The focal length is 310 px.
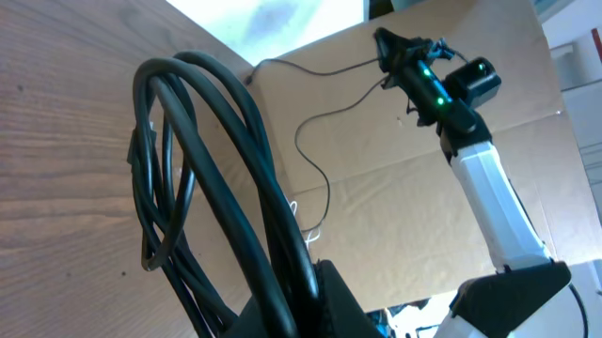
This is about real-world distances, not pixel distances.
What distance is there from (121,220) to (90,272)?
0.06 meters

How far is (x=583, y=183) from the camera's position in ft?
2.59

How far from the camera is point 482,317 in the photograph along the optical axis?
0.36 meters

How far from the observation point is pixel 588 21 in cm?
245.8

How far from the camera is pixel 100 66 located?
339mm

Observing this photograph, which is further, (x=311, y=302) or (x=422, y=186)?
(x=422, y=186)

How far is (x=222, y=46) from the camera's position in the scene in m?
0.75

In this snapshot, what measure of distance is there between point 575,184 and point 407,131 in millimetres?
447

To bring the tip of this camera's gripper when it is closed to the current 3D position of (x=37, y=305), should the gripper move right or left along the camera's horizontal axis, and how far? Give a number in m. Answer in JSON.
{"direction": "left", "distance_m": 0.187}

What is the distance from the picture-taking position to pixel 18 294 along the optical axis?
205mm

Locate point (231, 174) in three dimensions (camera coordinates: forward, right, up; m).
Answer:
(0.579, -0.136, -0.010)

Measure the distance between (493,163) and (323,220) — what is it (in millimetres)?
571

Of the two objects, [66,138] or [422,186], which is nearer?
[66,138]

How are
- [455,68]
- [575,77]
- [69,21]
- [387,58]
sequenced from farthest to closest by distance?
[575,77] → [455,68] → [387,58] → [69,21]

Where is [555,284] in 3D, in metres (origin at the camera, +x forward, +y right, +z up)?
(0.351, 0.292, -0.134)

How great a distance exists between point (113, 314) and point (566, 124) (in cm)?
102.9

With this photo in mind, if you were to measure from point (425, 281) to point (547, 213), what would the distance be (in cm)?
37.1

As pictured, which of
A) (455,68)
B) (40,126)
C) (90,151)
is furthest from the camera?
(455,68)

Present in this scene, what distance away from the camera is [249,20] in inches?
27.27

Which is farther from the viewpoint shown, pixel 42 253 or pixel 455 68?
pixel 455 68

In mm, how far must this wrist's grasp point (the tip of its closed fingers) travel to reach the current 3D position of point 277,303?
33

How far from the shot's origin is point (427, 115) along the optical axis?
1.658 feet

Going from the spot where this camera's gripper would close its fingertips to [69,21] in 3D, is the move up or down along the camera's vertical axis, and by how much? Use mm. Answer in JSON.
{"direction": "up", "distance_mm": 189}

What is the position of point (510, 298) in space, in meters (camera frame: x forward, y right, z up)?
(0.359, 0.246, -0.154)

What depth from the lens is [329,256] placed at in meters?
0.94

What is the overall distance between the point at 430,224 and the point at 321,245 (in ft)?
1.07

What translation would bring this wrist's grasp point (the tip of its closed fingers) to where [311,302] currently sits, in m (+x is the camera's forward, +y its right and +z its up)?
(-0.020, 0.003, 0.001)
